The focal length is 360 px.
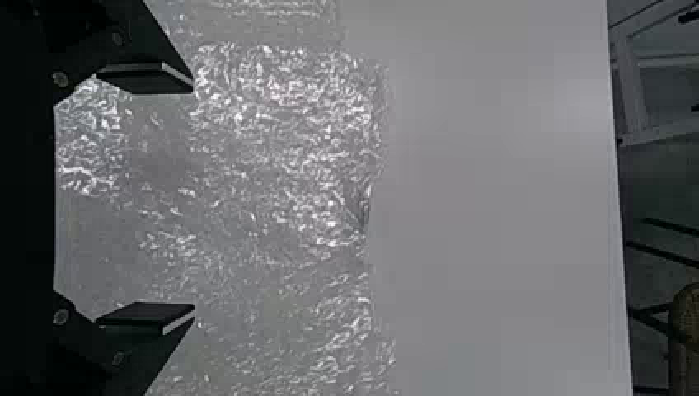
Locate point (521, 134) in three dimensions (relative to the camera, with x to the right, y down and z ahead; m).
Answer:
(0.142, -0.053, 0.304)

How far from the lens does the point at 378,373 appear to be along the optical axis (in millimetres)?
254

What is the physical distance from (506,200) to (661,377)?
1763 mm

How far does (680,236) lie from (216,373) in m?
1.978

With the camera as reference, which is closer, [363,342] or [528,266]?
[363,342]

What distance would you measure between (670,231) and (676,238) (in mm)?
45

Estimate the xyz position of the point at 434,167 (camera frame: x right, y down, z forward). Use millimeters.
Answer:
(63, -23, 284)

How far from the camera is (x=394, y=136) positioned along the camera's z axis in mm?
275

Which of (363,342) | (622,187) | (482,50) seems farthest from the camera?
(622,187)

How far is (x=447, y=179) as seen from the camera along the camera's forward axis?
28.6 centimetres

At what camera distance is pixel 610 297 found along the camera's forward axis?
32.0cm

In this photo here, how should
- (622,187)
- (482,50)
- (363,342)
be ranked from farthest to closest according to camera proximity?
(622,187) > (482,50) > (363,342)

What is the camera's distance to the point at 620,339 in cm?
32.2

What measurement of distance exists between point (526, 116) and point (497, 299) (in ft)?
0.515

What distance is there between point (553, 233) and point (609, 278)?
7.3 centimetres

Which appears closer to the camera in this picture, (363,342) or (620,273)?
(363,342)

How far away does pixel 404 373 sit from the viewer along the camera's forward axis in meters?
0.264

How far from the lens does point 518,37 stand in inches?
12.09

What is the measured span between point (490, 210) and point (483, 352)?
0.375ft

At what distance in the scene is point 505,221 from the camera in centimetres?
29.7

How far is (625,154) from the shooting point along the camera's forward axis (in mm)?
1489

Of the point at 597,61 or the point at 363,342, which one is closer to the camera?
the point at 363,342

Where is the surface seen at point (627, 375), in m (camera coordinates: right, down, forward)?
(0.246, 0.162, 0.321)
